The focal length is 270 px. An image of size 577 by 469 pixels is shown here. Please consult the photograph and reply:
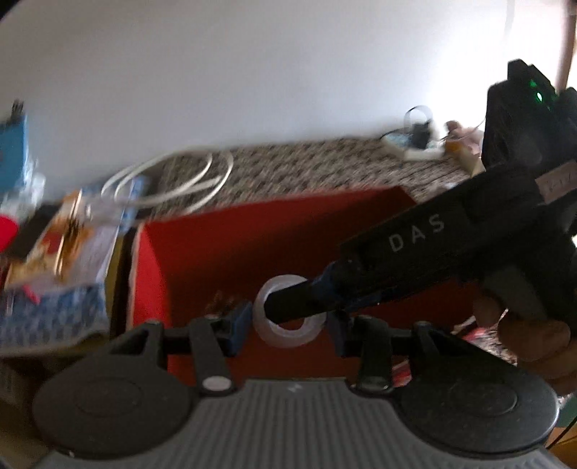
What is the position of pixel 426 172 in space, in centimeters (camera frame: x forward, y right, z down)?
(59.3, 31.9, -16.5)

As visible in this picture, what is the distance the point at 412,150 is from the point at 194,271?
58.8 centimetres

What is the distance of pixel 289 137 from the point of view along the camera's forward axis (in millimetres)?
658

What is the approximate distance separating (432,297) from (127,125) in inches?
26.76

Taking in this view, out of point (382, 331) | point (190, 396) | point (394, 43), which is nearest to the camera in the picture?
point (190, 396)

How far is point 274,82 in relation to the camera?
1.802ft

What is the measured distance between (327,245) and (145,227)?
7.77 inches

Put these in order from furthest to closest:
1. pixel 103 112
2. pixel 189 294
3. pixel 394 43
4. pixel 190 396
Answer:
pixel 394 43
pixel 103 112
pixel 189 294
pixel 190 396

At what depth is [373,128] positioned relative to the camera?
707 millimetres

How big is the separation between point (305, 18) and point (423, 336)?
64.8 centimetres

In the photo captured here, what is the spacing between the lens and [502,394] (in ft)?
0.145

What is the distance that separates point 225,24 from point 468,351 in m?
0.641

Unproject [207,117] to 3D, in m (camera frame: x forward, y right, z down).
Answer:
(0.558, -0.208, -0.287)

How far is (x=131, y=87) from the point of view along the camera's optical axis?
1.446 feet

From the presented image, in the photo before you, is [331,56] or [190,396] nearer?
[190,396]

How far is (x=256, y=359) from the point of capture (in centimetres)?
25.9

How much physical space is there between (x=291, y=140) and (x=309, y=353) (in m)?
0.546

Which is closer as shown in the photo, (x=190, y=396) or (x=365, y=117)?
(x=190, y=396)

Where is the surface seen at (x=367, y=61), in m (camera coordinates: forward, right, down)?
(0.559, 0.180, -0.455)

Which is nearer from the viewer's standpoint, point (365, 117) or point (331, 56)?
point (331, 56)

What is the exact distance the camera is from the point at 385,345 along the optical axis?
82 mm

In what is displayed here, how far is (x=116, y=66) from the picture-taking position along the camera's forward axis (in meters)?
0.392

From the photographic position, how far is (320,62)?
540 millimetres
